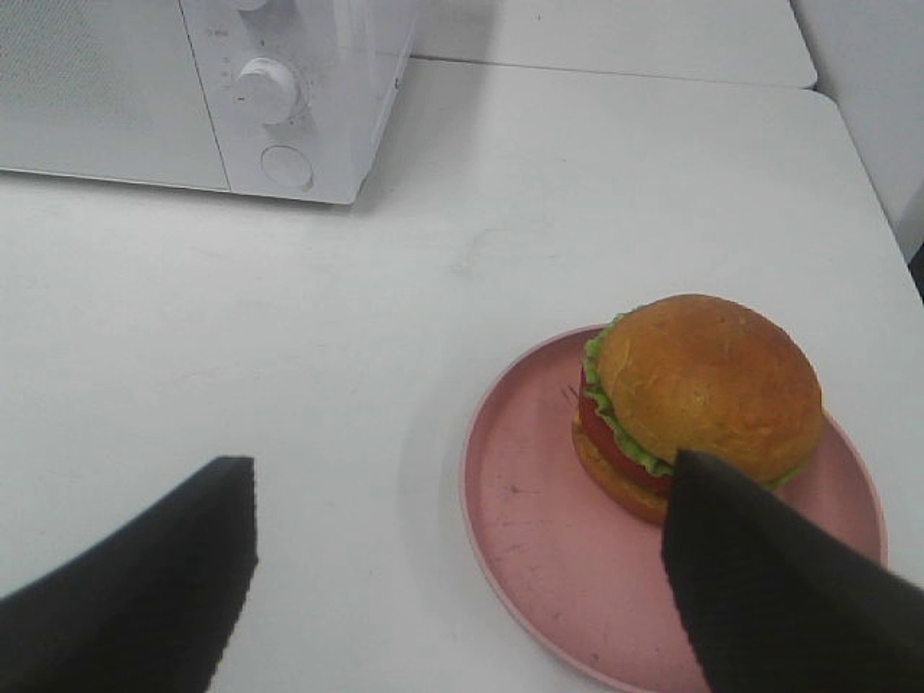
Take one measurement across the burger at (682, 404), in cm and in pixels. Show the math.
True span ≈ 12.2 cm
Endpoints: (573, 439), (811, 365)
Apparent span = √((811 − 573)² + (439 − 365)²) = 249 px
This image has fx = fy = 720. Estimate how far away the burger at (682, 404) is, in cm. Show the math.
Depth = focal length × true span ÷ apparent span = 720 × 12.2 ÷ 249 = 35.3 cm
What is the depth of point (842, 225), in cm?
55.1
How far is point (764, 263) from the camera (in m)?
0.522
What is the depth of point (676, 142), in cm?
61.7
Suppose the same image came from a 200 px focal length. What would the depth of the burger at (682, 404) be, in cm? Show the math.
Depth = focal length × true span ÷ apparent span = 200 × 12.2 ÷ 249 = 9.8 cm
